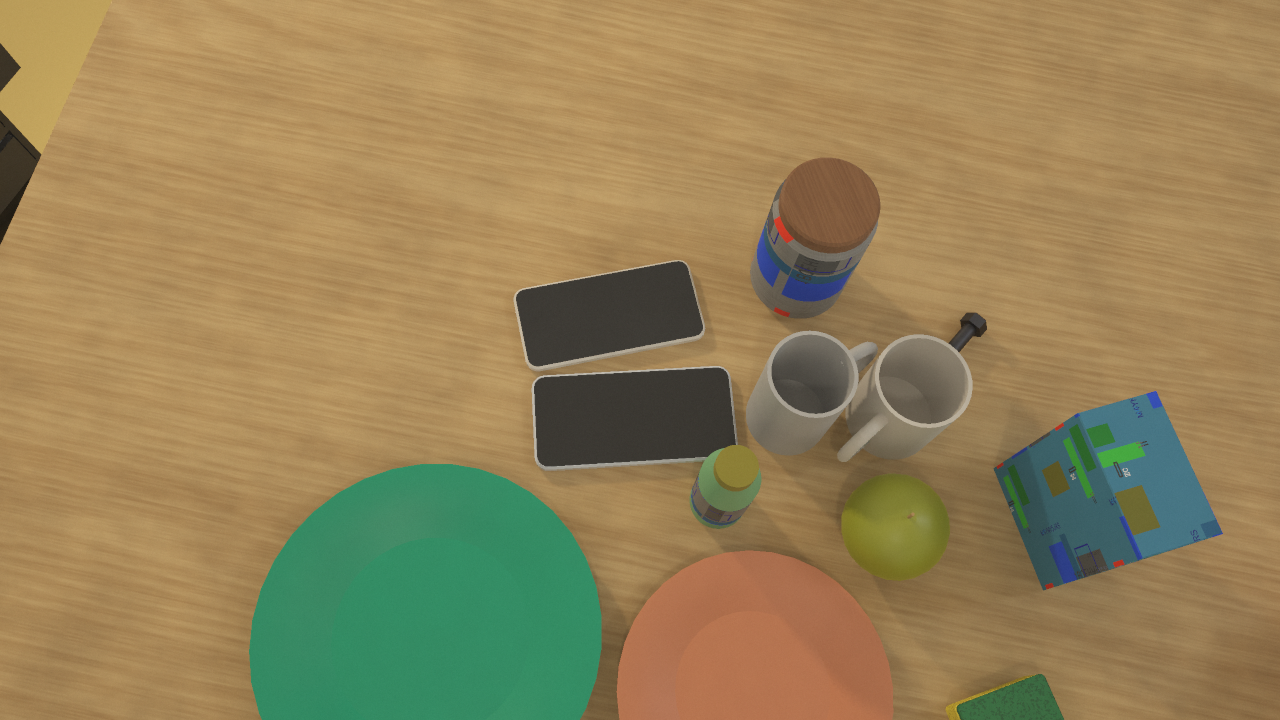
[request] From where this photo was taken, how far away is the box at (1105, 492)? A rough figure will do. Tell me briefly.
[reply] From where the picture was taken, the box at (1105, 492) is about 70 centimetres away.
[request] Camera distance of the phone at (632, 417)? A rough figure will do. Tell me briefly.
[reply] The z-distance from the camera to the phone at (632, 417) is 85 centimetres.
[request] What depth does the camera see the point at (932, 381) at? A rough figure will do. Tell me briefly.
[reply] The point at (932, 381) lies at roughly 84 centimetres from the camera.
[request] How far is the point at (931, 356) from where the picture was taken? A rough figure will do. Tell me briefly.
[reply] Relative to the camera, the point at (931, 356) sits at a depth of 82 centimetres.
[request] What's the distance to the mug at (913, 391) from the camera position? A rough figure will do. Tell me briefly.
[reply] From where the picture was taken, the mug at (913, 391) is about 87 centimetres away.
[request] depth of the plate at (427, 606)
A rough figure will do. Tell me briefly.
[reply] The camera is separated from the plate at (427, 606) by 80 centimetres.
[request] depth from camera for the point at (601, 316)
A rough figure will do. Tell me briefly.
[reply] The z-distance from the camera to the point at (601, 316) is 88 centimetres.
